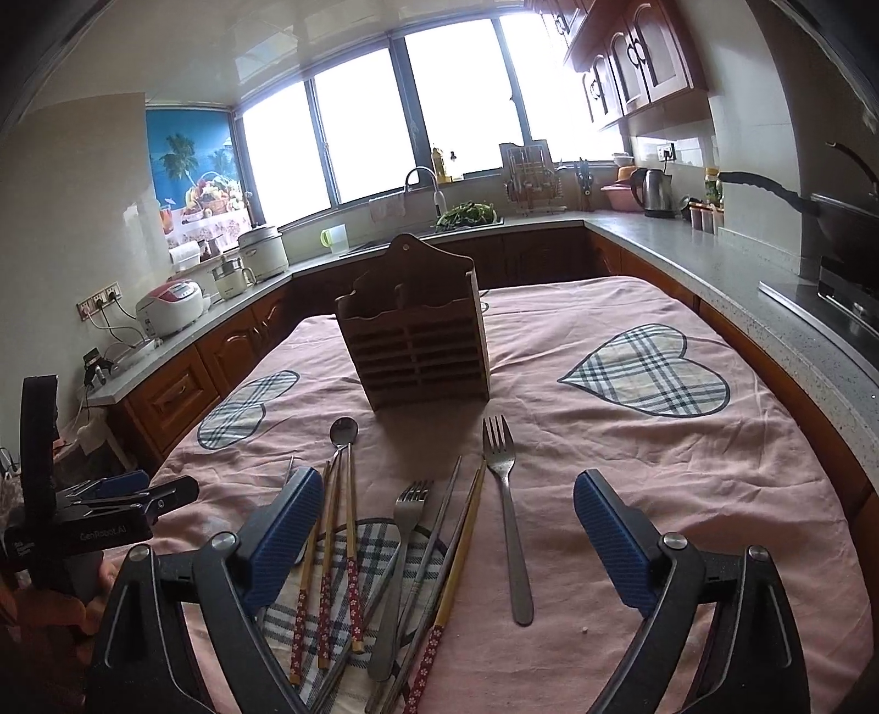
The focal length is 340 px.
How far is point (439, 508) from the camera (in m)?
0.253
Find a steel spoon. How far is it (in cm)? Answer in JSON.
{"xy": [343, 431], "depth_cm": 35.8}
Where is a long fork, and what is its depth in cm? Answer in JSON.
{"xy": [508, 494], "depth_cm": 24.9}
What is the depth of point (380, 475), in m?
0.298
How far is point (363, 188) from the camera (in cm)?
198.9
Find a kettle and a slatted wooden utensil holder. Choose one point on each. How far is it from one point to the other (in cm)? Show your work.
Kettle: pixel (654, 193), depth ~ 109.8 cm
Slatted wooden utensil holder: pixel (417, 340), depth ~ 34.6 cm
Gap in the image plane ~ 119.4 cm
Depth gap = 109.8 - 34.6 = 75.2 cm
Total distance = sqrt(gap in the image plane**2 + depth gap**2) = sqrt(119.4**2 + 75.2**2) = 141.1 cm
